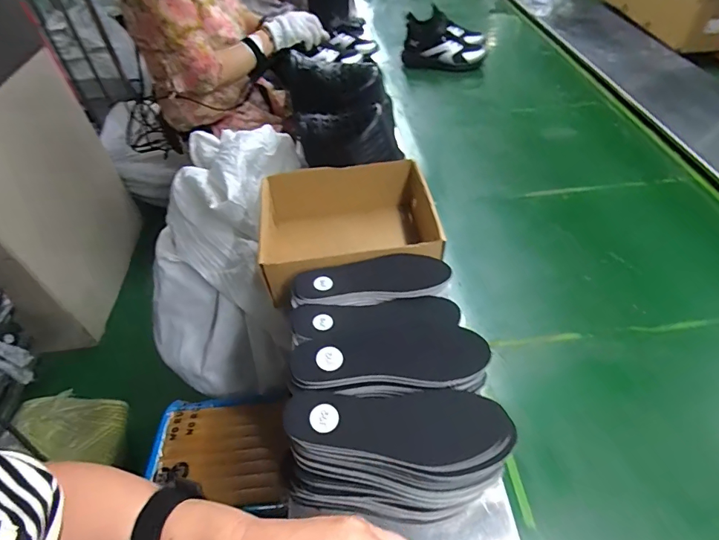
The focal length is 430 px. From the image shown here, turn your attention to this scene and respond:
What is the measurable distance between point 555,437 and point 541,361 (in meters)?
0.10

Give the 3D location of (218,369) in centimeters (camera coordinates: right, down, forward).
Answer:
(-28.5, 20.0, 86.4)

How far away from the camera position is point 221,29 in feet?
3.56

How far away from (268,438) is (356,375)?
38.4cm

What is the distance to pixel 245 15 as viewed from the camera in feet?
4.01

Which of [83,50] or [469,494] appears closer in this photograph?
[469,494]

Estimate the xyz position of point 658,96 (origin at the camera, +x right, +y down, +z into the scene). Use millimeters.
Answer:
(758, -440, 1087)

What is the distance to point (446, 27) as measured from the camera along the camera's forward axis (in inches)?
49.84

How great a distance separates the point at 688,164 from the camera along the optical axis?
2.847 feet

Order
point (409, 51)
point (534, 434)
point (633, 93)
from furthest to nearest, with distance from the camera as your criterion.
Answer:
point (409, 51), point (633, 93), point (534, 434)

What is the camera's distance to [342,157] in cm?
77.5

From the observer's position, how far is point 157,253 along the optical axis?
0.88 metres

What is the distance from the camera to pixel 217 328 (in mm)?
857

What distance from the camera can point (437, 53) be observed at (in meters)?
1.22

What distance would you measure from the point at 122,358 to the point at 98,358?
7.6 centimetres

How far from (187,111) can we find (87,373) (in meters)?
0.90

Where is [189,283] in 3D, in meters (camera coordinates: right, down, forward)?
(-0.346, 0.026, 0.871)

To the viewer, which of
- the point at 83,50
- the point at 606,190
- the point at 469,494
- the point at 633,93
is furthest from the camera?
the point at 83,50

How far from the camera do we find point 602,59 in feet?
3.90

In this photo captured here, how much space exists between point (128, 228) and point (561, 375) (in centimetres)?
181.6

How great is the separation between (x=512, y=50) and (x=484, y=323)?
1089 millimetres

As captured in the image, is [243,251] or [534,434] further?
[243,251]

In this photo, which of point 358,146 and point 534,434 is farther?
point 358,146
